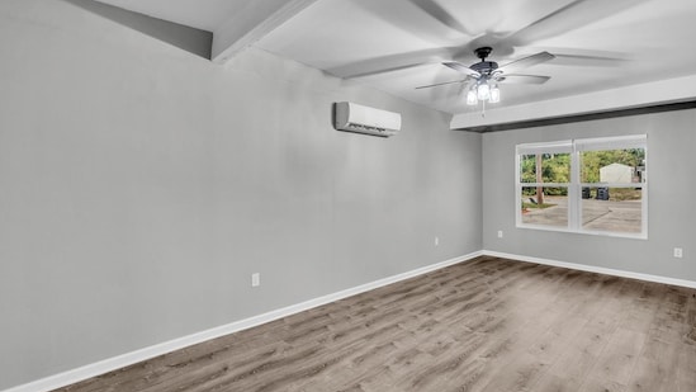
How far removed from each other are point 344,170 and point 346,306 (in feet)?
4.81

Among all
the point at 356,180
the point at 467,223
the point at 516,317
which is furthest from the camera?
the point at 467,223

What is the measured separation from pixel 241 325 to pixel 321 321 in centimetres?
72

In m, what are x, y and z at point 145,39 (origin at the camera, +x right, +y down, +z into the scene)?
(-1.48, -1.14, 2.46)

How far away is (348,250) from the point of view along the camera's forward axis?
403cm

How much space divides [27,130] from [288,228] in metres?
2.07

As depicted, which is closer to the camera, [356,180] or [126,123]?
[126,123]

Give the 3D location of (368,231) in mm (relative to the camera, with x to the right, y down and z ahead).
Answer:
(237, 426, 4273)

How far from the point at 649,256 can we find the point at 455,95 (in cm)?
336

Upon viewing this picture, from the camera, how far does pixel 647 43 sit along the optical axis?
118 inches

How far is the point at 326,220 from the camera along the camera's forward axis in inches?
149

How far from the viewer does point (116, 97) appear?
7.71 feet

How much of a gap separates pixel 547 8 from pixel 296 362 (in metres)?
3.02

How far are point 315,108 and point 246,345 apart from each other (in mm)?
2317

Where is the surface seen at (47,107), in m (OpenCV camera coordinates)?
(-1.87, -0.55, 2.09)

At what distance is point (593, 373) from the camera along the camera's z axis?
2.49 m

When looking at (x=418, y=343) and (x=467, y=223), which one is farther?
(x=467, y=223)

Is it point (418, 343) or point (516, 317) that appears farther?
point (516, 317)

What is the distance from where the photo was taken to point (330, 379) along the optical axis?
236 centimetres

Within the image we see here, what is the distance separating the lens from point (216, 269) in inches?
114

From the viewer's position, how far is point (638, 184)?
496 cm

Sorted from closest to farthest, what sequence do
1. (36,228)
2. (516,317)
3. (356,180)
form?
1. (36,228)
2. (516,317)
3. (356,180)

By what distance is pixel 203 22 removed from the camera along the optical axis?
8.54 feet
